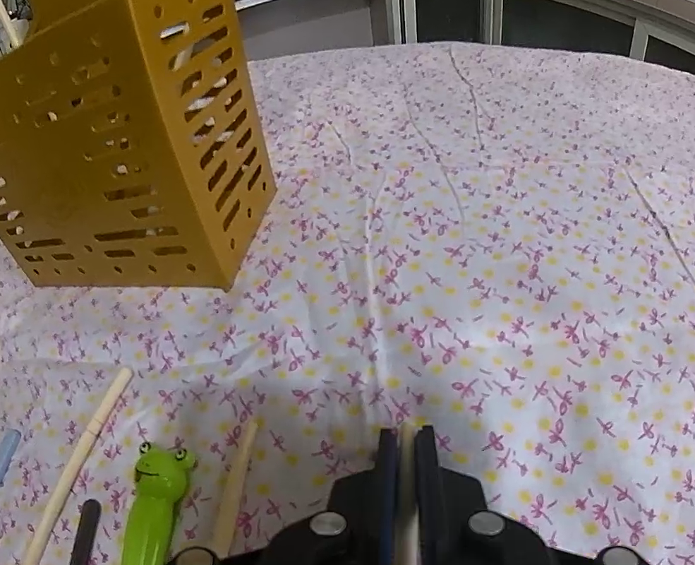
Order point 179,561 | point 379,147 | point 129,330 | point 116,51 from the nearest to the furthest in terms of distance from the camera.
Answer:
point 179,561 → point 116,51 → point 129,330 → point 379,147

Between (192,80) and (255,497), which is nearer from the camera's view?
(255,497)

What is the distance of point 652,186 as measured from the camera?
195 millimetres

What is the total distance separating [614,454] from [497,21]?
1349 mm

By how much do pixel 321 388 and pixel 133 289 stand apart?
11.7cm

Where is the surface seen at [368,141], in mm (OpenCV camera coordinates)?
(11, -85, 253)

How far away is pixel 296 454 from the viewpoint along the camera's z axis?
13.1 cm

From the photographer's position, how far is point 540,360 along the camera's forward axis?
0.14 meters

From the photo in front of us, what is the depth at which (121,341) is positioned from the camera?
17.5 centimetres

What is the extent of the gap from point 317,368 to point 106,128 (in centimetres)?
11.9

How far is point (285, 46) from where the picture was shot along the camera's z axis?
1.00 meters

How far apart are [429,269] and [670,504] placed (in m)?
0.13

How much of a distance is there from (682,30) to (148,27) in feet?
3.26

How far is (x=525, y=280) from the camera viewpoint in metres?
0.16

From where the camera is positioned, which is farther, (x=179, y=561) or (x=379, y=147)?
(x=379, y=147)

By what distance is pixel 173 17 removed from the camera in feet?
0.41

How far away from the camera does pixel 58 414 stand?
0.505ft

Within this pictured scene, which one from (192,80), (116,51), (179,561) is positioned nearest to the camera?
(179,561)

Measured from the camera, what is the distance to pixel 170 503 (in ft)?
0.39

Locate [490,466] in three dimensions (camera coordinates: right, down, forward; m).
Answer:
(0.042, 0.055, 0.117)

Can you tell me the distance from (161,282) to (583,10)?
1142 millimetres

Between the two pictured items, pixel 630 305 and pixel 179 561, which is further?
pixel 630 305

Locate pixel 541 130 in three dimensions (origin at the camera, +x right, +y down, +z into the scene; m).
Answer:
(0.119, -0.099, 0.243)
